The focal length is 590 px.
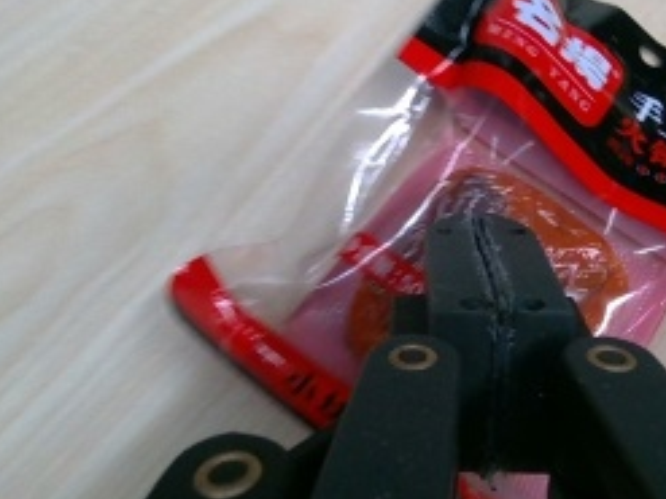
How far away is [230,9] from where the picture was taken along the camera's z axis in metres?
0.17

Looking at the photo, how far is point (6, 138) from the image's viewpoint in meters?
0.17

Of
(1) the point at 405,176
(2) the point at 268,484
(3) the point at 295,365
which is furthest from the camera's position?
(1) the point at 405,176

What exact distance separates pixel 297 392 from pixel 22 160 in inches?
3.79

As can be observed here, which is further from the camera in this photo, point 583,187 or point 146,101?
point 146,101

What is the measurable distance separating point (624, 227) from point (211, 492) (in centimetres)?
12.0

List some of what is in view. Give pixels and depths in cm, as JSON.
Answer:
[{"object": "sauce packet", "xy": [605, 138], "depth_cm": 14.2}]

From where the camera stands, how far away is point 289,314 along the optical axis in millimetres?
147

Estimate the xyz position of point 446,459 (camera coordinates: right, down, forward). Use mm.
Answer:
(10, 19, 53)

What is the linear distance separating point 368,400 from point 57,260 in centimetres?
11.6

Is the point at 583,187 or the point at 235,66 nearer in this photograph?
the point at 583,187

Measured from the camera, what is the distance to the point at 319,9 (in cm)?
17.4

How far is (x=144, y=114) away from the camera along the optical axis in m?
0.17

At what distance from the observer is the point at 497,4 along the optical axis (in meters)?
0.15

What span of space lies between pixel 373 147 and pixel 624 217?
2.69 inches

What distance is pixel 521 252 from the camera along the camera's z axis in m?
0.09

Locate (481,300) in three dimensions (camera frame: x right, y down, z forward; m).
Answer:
(0.020, 0.007, 0.076)

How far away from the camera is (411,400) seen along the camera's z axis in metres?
0.06
